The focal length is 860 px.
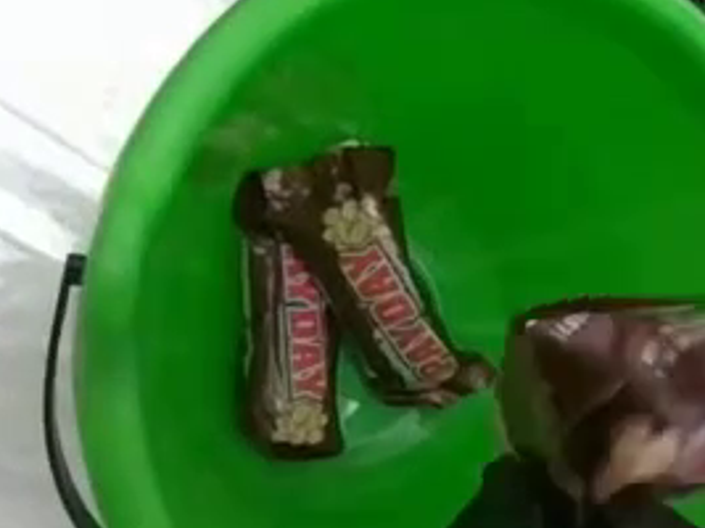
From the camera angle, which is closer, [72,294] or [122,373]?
[122,373]

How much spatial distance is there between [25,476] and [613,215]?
18.6 cm

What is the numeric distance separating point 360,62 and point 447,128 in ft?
0.148

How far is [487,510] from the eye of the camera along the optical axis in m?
0.086

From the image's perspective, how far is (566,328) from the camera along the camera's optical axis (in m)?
0.096

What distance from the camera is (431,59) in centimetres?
20.4

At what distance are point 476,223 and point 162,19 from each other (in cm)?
11.5

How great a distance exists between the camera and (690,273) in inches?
8.65

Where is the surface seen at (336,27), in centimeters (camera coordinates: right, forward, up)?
(-0.2, 17.3, 4.5)

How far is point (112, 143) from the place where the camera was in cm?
27.6

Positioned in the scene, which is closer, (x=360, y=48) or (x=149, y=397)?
(x=149, y=397)

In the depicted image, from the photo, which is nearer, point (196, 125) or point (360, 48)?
point (196, 125)

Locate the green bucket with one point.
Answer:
[434,56]

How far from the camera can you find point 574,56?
0.657ft

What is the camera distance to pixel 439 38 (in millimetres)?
194

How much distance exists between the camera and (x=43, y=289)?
0.877 feet

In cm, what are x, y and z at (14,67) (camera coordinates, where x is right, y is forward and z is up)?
(-9.5, 26.9, 5.5)

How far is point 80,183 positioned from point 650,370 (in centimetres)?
21.5
